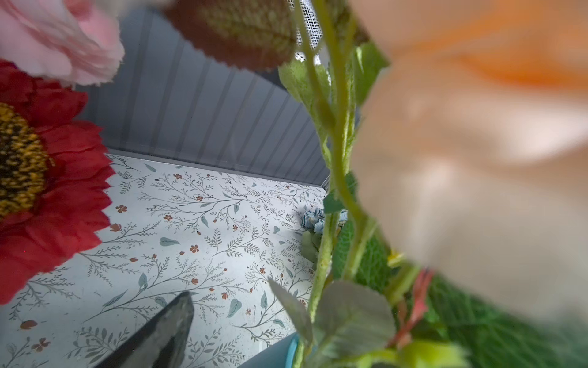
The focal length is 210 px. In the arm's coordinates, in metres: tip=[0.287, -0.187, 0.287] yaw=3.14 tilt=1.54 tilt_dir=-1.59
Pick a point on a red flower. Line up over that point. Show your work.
Red flower: at (50, 226)
Going straight down, the gripper lands: below the image
Offset right in the image: about -0.106 m
Offset up in the image: about 0.013 m
Image right, in the arm's axes = (cos(yaw), sin(yaw)) = (cos(3.14), sin(3.14)) = (-1.000, 0.002)
Image up, in the arm's axes = (-sin(yaw), cos(yaw)) = (-0.002, -1.000)
Move = offset right * image right + offset up * image up = -0.106 * (-1.000, 0.002) + 0.013 * (-0.002, -1.000) = (0.106, -0.013) m
New position = tip + move = (0.287, -0.187) + (0.106, -0.013) = (0.393, -0.200) m
Distance to move = sqrt(0.106^2 + (-0.013)^2) = 0.107 m
Already lined up (within 0.02 m)? 0.107 >= 0.02, so no
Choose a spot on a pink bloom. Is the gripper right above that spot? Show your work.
Pink bloom: at (62, 42)
Going straight down, the gripper lands: below the image
Offset right in the image: about -0.135 m
Offset up in the image: about 0.049 m
Image right, in the arm's axes = (cos(yaw), sin(yaw)) = (cos(3.14), sin(3.14)) = (-1.000, 0.002)
Image up, in the arm's axes = (-sin(yaw), cos(yaw)) = (-0.002, -1.000)
Move = offset right * image right + offset up * image up = -0.135 * (-1.000, 0.002) + 0.049 * (-0.002, -1.000) = (0.135, -0.049) m
New position = tip + move = (0.287, -0.187) + (0.135, -0.049) = (0.422, -0.236) m
Distance to move = sqrt(0.135^2 + (-0.049)^2) = 0.144 m
Lined up (within 0.02 m)? 0.144 >= 0.02, so no
